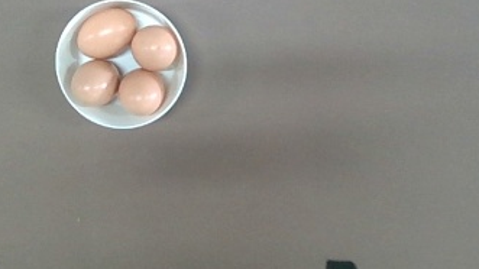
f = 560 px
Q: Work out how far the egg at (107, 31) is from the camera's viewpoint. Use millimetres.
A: approx. 507 millimetres
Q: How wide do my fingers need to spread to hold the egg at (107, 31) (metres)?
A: approx. 0.058 metres
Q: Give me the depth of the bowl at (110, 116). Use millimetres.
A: approx. 521 millimetres
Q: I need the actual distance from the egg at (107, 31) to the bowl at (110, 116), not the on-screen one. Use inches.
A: approx. 3.1 inches
